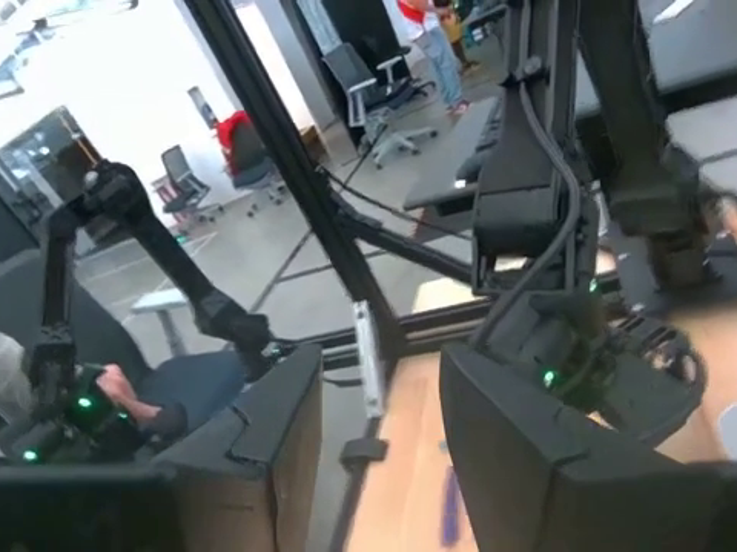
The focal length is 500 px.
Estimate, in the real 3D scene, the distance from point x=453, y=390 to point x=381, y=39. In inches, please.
They're about 217.1 in apart.
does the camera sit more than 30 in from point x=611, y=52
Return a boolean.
false
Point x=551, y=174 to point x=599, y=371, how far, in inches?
About 6.1 in.
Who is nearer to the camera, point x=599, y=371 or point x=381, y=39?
Point x=599, y=371 is nearer the lens.
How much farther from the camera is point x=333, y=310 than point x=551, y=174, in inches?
About 96.3 in further away.
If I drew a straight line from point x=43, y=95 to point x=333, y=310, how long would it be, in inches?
Straight line: 160.7 in.
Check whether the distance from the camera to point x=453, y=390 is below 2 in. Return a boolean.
false
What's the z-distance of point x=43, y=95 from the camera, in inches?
Somewhere near 184.7 in.
